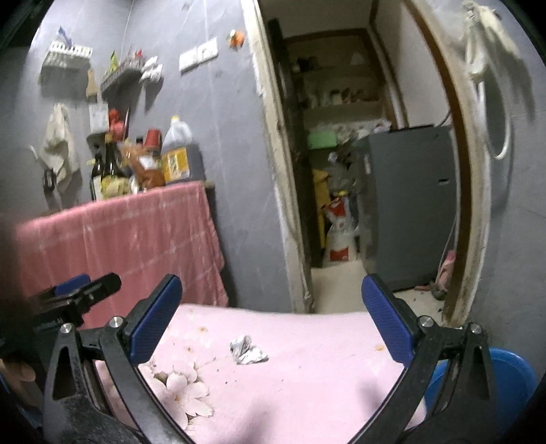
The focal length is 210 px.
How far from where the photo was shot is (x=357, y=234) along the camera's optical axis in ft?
4.85

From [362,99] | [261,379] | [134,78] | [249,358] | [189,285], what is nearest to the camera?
[261,379]

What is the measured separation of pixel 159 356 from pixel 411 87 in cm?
180.2

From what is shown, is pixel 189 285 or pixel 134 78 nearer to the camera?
pixel 189 285

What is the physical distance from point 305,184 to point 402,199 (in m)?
0.69

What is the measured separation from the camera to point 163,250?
0.44 m

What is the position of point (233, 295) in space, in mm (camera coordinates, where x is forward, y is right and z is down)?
(771, -139, 305)

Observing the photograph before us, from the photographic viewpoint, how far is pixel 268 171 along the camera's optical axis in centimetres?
62.9

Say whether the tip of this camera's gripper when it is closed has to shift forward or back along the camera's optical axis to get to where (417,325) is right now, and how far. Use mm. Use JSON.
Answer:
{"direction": "back", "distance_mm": 71}

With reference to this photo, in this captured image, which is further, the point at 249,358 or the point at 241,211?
the point at 241,211

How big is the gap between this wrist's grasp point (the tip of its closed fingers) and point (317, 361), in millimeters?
175

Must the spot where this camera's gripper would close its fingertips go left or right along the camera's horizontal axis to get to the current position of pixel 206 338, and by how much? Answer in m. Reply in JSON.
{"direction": "left", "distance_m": 0.101}

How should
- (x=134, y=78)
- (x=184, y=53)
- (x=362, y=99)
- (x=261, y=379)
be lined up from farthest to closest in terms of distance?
(x=362, y=99) > (x=134, y=78) > (x=184, y=53) > (x=261, y=379)

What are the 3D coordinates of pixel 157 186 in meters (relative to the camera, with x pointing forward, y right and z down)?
(0.612, -0.364, -0.099)

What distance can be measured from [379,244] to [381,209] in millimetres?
173

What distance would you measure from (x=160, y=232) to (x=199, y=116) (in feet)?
1.44

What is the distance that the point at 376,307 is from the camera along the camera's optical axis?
87 mm

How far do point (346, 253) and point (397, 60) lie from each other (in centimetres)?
159.5

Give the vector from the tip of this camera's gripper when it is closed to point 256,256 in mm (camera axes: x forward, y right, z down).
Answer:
(577, -46, 98)

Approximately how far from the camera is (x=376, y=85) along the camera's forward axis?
1444 millimetres

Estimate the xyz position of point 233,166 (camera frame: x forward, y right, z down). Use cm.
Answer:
(65.3, -11.5, -16.0)

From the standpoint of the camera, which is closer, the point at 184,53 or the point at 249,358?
the point at 249,358

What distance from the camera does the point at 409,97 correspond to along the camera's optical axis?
1109 mm

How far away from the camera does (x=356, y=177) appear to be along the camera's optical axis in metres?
1.28

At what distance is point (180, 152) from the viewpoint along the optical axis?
1.972 ft

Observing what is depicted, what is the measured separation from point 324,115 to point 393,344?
1925 mm

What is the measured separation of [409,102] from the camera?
114.6cm
